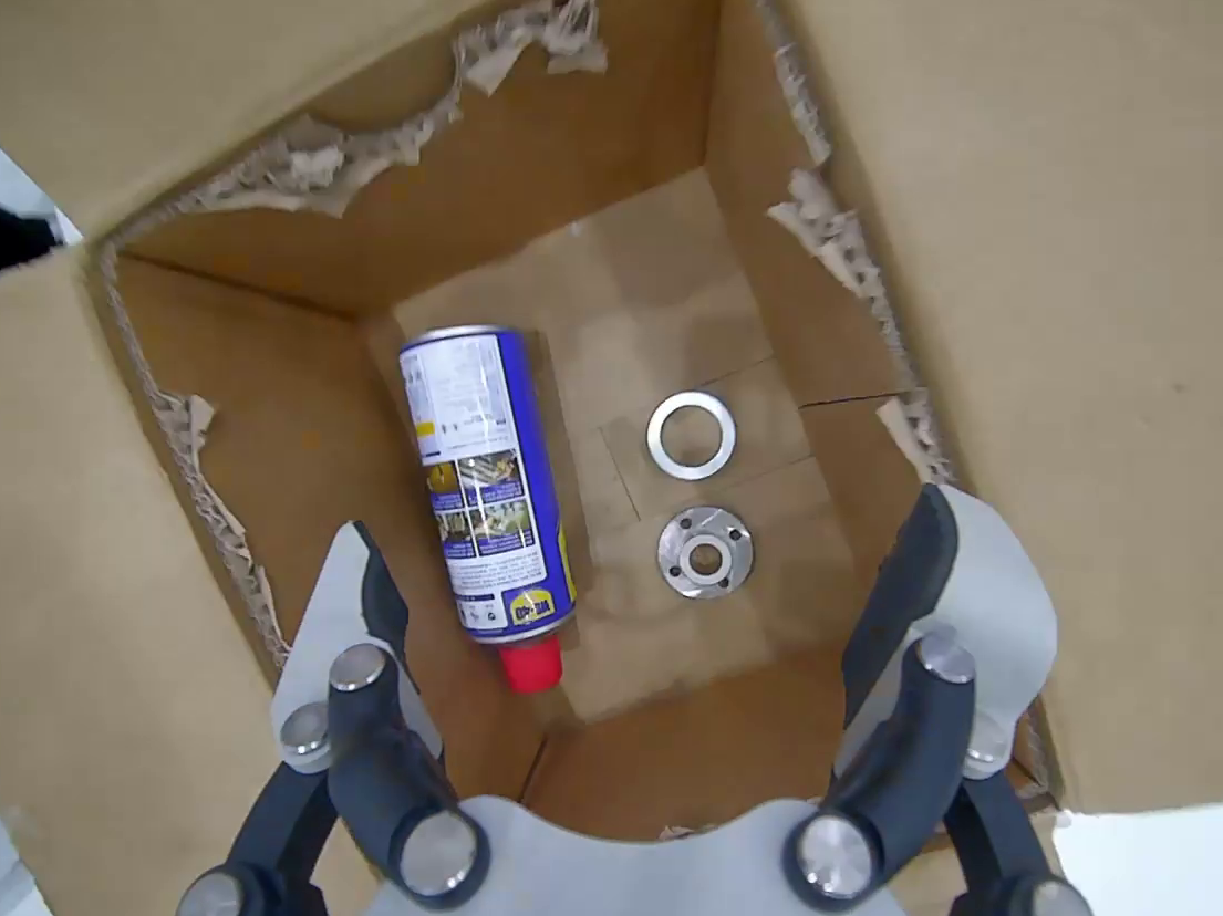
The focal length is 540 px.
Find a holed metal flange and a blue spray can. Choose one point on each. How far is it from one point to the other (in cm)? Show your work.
Holed metal flange: at (706, 552), depth ≈ 32.2 cm
Blue spray can: at (484, 481), depth ≈ 26.1 cm
Difference across the image ≈ 12.1 cm
Depth difference = 32.2 - 26.1 = 6.1 cm
Straight-line distance = √(difference across the image² + depth difference²) = √(12.1² + 6.1²) = 13.6 cm
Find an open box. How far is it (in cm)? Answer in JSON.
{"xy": [1070, 269], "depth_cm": 13.4}
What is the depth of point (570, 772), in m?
0.294
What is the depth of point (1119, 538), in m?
0.143
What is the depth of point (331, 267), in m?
0.249
